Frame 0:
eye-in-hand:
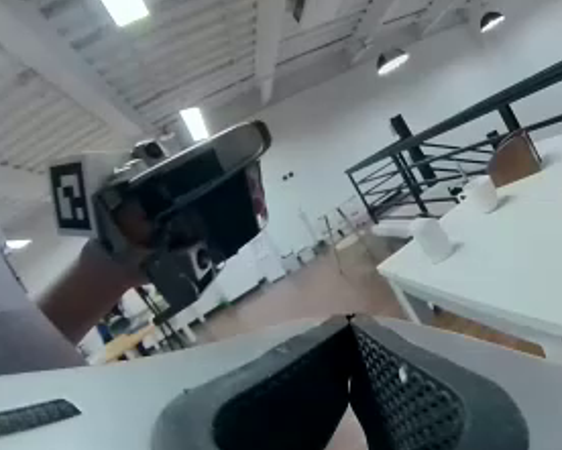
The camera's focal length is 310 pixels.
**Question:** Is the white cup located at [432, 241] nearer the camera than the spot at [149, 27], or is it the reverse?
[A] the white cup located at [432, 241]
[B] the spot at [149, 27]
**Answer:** [A] the white cup located at [432, 241]

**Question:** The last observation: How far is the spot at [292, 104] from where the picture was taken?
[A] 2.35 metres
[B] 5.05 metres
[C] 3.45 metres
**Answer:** [B] 5.05 metres

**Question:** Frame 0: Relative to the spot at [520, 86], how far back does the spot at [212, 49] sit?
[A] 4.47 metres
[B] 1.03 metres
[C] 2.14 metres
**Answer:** [C] 2.14 metres

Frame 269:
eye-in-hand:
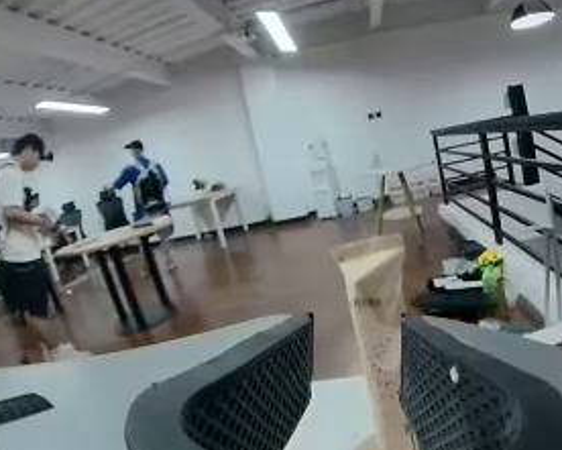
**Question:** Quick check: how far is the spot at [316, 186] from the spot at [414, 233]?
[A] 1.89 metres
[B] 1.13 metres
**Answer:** [A] 1.89 metres

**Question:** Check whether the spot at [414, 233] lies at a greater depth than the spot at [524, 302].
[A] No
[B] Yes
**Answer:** [B] Yes

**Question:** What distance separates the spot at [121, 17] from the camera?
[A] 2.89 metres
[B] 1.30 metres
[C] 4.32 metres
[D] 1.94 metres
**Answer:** [A] 2.89 metres

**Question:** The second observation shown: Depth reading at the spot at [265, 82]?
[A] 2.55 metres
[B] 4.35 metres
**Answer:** [B] 4.35 metres

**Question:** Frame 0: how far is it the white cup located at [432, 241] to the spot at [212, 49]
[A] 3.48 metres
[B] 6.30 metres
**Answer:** [A] 3.48 metres

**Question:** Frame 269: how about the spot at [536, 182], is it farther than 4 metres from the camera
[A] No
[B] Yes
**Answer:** [A] No

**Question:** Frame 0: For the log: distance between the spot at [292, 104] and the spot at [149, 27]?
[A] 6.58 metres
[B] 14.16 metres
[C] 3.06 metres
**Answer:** [C] 3.06 metres

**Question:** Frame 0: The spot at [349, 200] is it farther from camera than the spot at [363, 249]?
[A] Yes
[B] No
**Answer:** [A] Yes

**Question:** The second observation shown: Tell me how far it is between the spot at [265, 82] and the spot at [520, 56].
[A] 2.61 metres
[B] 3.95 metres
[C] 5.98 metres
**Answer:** [B] 3.95 metres

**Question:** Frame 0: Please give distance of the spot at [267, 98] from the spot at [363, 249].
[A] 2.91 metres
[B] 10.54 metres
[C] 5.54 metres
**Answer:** [A] 2.91 metres

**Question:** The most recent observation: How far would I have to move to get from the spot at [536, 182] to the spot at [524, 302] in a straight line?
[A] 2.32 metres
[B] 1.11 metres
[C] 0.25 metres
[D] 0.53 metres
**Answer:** [A] 2.32 metres

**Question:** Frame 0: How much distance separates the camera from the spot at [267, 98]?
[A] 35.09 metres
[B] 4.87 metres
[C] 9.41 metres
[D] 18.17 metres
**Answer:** [B] 4.87 metres

